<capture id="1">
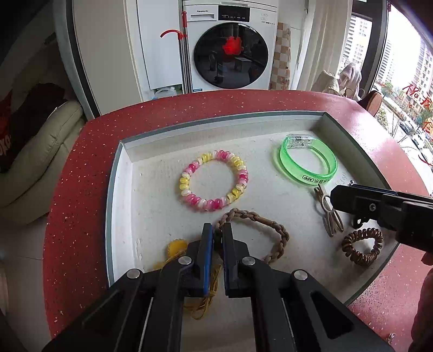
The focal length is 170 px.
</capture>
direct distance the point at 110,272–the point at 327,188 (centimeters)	21.7
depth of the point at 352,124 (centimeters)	26.3
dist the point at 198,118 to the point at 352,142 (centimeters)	23.2
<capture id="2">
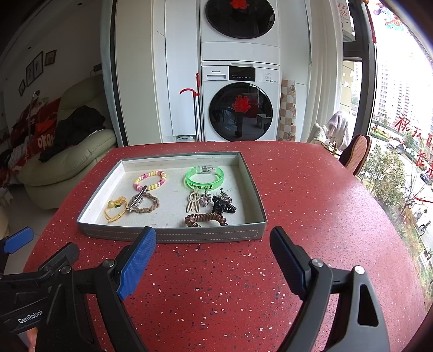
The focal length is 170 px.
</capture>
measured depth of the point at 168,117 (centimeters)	122.2
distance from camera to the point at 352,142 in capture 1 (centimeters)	17.1
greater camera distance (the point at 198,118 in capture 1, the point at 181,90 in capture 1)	point at 181,90 in capture 1
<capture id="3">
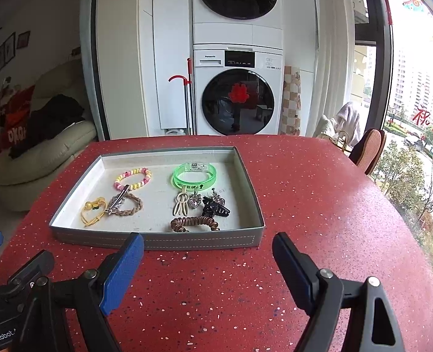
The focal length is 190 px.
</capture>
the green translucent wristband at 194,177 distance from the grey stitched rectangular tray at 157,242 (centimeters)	16.1
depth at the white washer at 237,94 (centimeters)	118.2
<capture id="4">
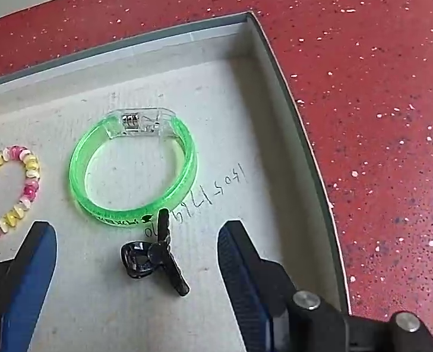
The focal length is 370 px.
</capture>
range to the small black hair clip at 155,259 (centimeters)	17.1
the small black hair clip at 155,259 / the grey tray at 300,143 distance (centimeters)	9.0
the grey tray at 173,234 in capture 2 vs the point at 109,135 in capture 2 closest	grey tray at 173,234 in capture 2
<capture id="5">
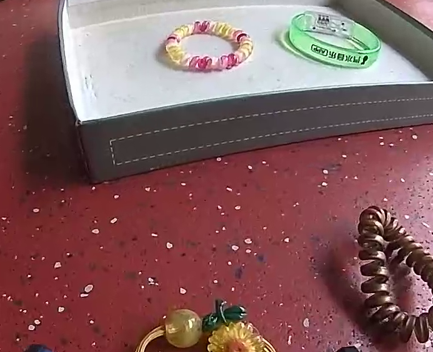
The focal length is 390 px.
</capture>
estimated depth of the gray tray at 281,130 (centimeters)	19.8
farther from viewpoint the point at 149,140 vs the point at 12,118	point at 12,118
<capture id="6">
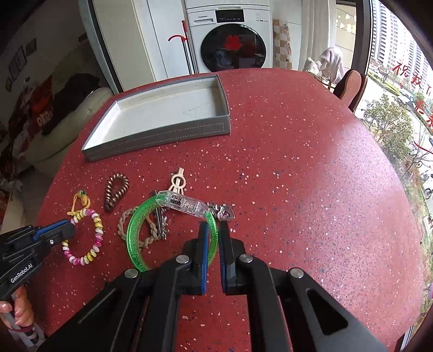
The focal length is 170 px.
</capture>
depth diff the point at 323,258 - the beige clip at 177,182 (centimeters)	-7.0
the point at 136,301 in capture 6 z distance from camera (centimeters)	5.1
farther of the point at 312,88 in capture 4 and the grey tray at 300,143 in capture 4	point at 312,88 in capture 4
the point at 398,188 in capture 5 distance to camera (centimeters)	19.3
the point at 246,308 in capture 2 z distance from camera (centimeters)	14.5
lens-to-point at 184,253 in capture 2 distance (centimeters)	20.7
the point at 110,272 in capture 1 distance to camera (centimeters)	8.5
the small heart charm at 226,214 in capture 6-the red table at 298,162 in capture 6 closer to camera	small heart charm
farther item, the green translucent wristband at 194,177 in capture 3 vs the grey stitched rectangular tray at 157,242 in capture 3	green translucent wristband
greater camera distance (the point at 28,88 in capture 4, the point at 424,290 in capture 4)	point at 28,88 in capture 4
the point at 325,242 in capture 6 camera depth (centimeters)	14.6
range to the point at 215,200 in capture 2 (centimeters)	27.3
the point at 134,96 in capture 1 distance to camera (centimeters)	68.0
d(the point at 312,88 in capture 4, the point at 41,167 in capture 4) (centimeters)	18.8
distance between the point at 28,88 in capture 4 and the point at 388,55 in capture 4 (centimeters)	27.0
